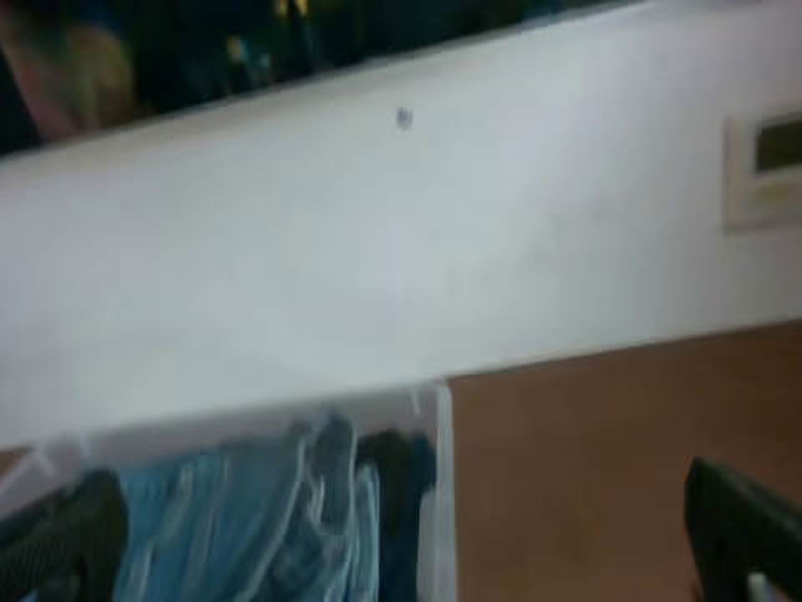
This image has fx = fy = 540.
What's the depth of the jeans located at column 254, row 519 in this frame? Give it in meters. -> approximately 0.357 m
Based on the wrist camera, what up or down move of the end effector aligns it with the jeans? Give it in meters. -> 0.209 m down
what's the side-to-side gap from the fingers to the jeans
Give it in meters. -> 0.086 m to the left
